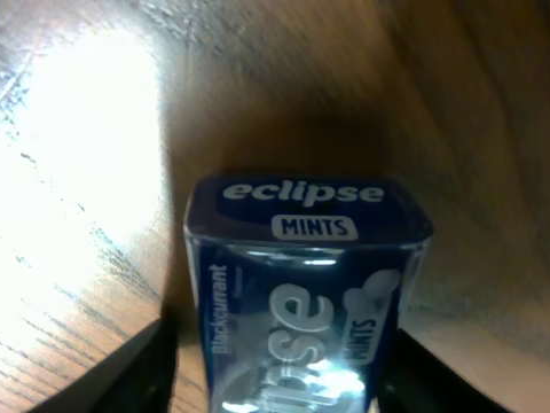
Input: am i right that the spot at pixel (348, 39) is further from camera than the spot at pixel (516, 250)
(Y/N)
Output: N
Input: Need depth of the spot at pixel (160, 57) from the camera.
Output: 6.1 centimeters
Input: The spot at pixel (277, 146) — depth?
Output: 7.0 centimeters
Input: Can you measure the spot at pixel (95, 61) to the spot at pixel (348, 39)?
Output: 4.2 centimeters
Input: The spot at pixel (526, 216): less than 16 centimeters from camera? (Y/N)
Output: Y
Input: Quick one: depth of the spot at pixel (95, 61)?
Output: 6.1 centimeters
